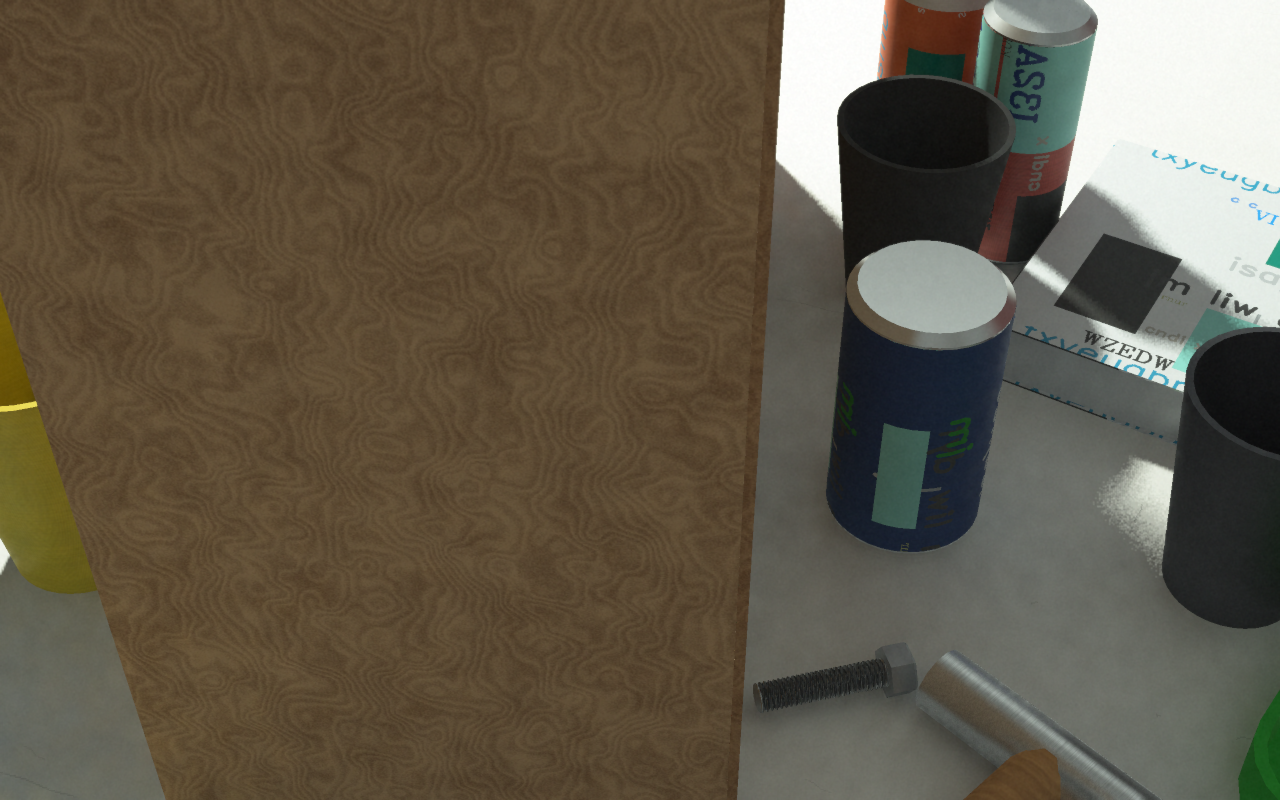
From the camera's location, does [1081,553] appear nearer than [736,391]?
No

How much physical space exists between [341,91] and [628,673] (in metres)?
0.218

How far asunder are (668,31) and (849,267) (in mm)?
460

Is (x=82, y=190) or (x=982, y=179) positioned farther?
(x=982, y=179)

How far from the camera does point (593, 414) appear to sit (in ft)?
1.513

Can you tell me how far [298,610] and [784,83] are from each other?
22.41 inches

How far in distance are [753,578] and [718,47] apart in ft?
1.212

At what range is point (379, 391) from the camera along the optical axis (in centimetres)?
46.2

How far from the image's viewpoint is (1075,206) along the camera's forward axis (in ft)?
2.815

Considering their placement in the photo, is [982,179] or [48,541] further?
[982,179]

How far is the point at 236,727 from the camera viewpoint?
0.571 m

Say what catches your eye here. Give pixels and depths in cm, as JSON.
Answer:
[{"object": "book", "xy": [1143, 285], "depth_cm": 81.1}]

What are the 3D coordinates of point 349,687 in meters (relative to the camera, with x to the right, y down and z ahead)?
(-0.094, 0.093, 0.551)

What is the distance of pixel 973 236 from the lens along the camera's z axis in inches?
31.42

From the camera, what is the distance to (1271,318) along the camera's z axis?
79.3cm

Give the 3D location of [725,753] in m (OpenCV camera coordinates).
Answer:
(0.028, 0.115, 0.558)

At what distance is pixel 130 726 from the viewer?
0.661 metres

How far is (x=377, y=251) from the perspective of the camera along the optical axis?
430 millimetres
